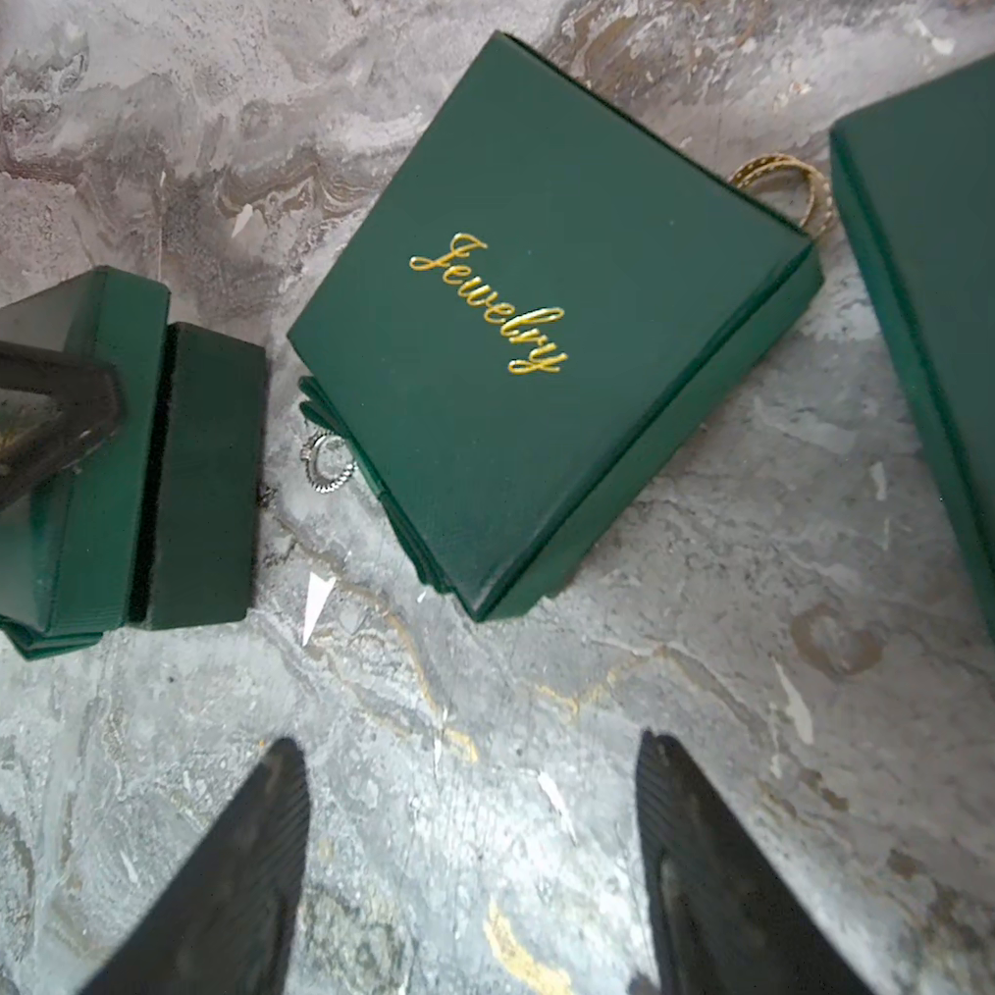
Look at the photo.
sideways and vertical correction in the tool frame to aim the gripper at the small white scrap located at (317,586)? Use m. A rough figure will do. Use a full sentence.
Aligning the claw with the small white scrap located at (317,586) in gripper coordinates takes 0.05 meters to the left and 0.04 meters down.
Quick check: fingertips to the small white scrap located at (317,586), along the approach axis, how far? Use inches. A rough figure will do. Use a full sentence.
In the gripper's forward direction, the gap from the tips to the small white scrap located at (317,586) measures 3 inches.
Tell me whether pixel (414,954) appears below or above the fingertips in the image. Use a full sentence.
In the image, pixel (414,954) is below the fingertips.
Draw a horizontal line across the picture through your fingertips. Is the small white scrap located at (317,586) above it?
Yes.
